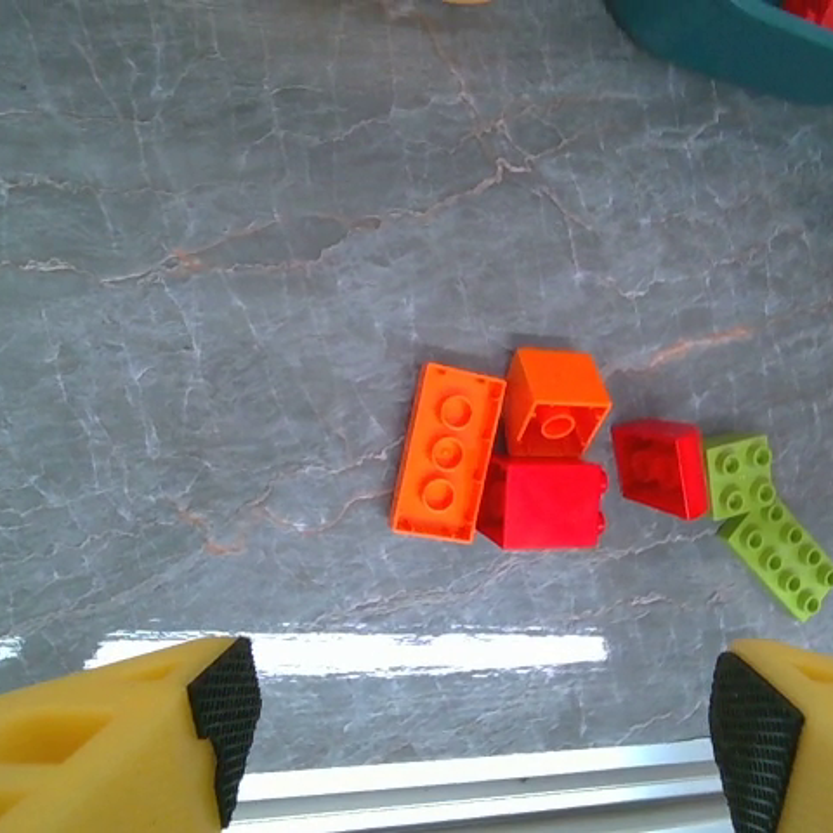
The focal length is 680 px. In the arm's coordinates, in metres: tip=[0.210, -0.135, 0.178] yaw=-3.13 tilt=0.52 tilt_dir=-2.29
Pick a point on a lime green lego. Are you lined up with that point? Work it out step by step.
Lime green lego: pixel (767, 537)
Spot straight below the gripper: (324, 483)
Gap right in the picture ≈ 0.195 m
Gap up in the picture ≈ -0.037 m
Picture right, in the arm's axes = (cos(yaw), sin(yaw)) = (cos(-3.13), sin(-3.13)) = (-1.000, -0.012)
Picture up, in the arm's axes = (-sin(yaw), cos(yaw)) = (0.012, -1.000)
Move = gap right × picture right + gap up × picture up = 0.195 × (-1.000, -0.012) + (-0.037) × (0.012, -1.000) = (-0.195, 0.035) m
Goal = tip + move = (0.210, -0.135) + (-0.195, 0.035) = (0.015, -0.100) m
Length of the move = √((-0.195)² + 0.035²) = 0.198 m
Lined up (within 0.02 m)? 0.198 ≥ 0.02, so no
